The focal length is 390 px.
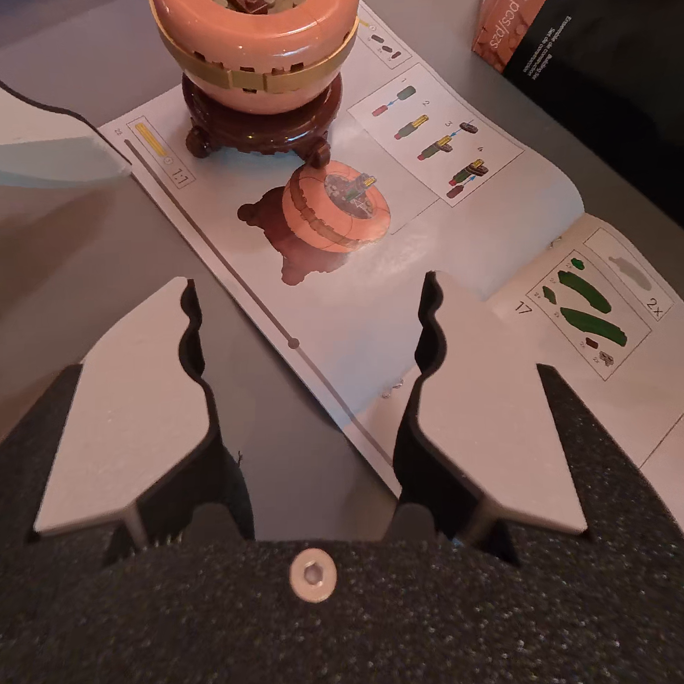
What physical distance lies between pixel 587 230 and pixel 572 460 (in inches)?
7.21

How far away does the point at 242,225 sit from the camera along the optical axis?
187 mm

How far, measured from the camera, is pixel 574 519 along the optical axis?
0.213 feet

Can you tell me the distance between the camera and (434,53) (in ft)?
0.73

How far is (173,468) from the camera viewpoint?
0.07 meters

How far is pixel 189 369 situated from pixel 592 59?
0.24m

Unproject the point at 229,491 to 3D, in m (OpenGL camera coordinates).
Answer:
(-0.048, -0.061, -0.166)

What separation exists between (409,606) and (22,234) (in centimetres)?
21.8

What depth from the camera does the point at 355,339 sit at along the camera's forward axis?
0.18 meters

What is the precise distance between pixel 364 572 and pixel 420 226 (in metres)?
0.17

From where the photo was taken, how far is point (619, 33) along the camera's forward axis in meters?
0.17

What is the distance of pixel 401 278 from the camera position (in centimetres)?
19.2

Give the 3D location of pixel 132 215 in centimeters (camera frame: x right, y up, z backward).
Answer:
(-10.5, 6.4, -18.0)

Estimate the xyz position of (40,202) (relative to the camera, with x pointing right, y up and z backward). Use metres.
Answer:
(-0.149, 0.069, -0.175)

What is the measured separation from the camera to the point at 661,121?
19.0cm

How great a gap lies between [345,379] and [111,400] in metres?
0.11

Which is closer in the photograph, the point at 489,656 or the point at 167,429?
the point at 489,656

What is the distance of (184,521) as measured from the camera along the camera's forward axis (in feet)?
0.23

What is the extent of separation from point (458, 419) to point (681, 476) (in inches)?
7.09

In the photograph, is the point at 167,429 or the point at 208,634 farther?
the point at 167,429
